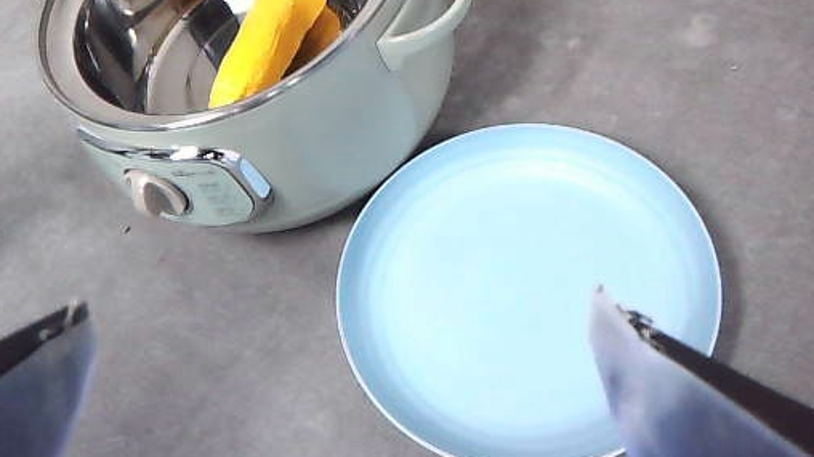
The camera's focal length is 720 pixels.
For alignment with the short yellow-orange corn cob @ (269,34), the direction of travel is left.
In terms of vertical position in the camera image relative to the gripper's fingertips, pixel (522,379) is further down.
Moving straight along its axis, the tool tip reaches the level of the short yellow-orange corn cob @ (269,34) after 14 inches.
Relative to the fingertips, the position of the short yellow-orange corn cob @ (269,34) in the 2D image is higher.
